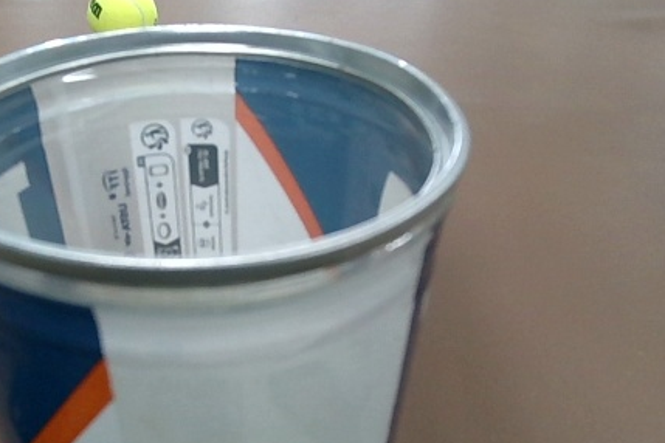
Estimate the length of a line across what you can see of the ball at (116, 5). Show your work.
True size ≈ 6.0 cm
Edge pixels: (89, 5), (155, 5)
Size in the image = 155 - 89 = 66 px
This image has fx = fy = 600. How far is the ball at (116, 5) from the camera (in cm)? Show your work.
Depth = focal length · true size / size in the image = 600 · 6.0 / 66 = 54.5 cm
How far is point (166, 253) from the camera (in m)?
0.16
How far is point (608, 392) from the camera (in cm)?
29.8
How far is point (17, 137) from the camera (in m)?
0.13
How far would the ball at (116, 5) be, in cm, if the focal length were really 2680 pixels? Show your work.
Depth = focal length · true size / size in the image = 2680 · 6.0 / 66 = 243.6 cm
